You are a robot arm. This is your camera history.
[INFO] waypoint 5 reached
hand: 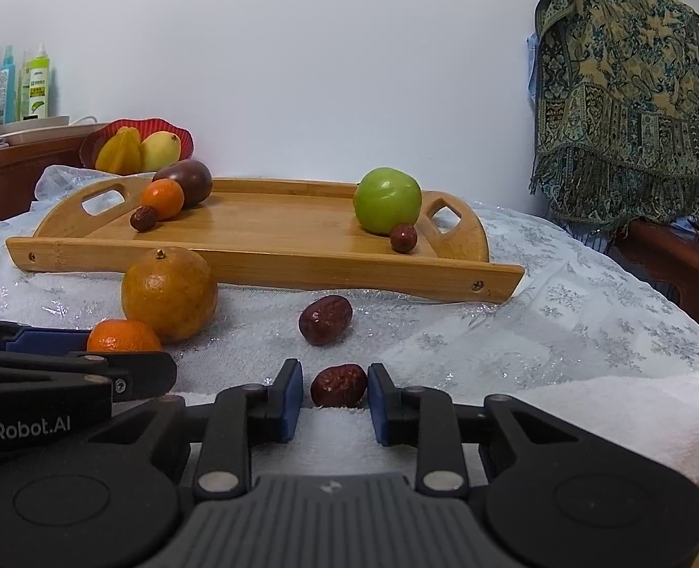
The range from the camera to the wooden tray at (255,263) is 23 centimeters.
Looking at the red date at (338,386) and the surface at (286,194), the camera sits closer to the red date at (338,386).
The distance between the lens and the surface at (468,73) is 69 centimeters.
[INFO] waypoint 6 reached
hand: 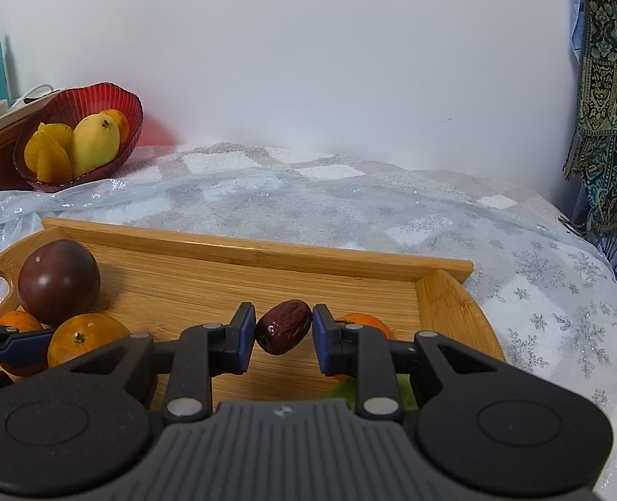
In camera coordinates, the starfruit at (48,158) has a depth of 33 centimeters.
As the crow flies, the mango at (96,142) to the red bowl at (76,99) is 19 centimeters.
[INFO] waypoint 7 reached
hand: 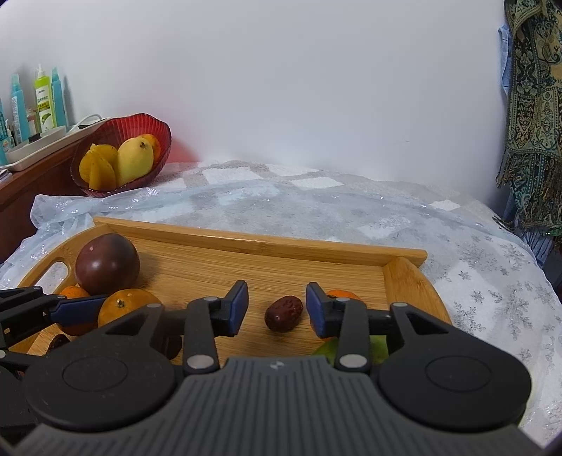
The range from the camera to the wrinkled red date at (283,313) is 18 centimeters.
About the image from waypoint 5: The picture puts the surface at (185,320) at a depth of 18 centimeters.
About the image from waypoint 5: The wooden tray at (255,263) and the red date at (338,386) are 12 centimeters apart.
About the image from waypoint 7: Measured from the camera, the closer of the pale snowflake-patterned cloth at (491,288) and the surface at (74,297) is the surface at (74,297).
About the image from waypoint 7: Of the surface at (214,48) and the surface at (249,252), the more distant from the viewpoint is the surface at (214,48).
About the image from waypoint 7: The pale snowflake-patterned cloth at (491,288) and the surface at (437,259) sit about 8 centimeters from each other.
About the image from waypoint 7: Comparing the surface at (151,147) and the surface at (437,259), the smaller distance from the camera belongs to the surface at (437,259).
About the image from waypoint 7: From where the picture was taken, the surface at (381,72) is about 41 centimeters away.
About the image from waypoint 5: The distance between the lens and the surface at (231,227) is 32 centimeters.
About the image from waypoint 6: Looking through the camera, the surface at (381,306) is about 22 centimeters away.
